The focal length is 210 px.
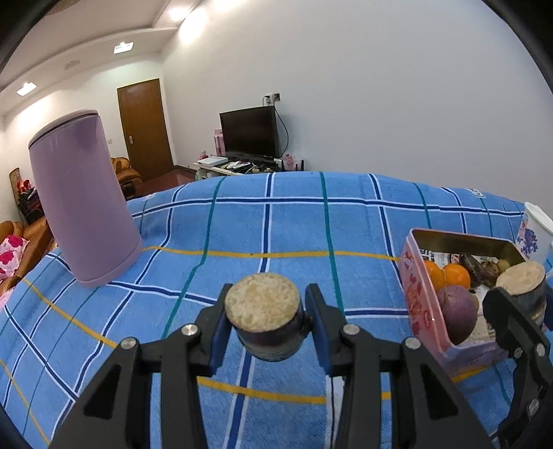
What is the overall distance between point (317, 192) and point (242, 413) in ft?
0.88

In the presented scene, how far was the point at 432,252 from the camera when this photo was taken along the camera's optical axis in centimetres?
20.6

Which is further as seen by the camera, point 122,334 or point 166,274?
point 166,274

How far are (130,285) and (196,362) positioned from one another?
8.44 inches

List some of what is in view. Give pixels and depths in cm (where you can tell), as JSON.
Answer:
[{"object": "blue checked cloth", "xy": [277, 221], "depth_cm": 27.4}, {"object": "lilac kettle-like container", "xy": [81, 211]}, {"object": "purple round fruit", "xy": [456, 309]}]

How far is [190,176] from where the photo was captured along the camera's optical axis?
3.47m

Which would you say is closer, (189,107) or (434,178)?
(434,178)

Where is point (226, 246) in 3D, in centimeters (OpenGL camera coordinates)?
(-5.7, -1.2, -26.7)

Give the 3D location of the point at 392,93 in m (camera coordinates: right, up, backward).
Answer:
(0.702, 0.828, -0.863)

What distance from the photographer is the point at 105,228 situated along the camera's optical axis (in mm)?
215

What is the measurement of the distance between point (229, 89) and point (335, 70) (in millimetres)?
1278

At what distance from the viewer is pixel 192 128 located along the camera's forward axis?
2.79 metres

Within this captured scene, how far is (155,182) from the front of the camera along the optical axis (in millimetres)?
3485

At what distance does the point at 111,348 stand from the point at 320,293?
202mm

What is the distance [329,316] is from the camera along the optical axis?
3.46 inches

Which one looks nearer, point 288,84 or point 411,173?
point 411,173

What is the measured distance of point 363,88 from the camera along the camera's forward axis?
975 millimetres

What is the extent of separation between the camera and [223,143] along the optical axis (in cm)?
213.6
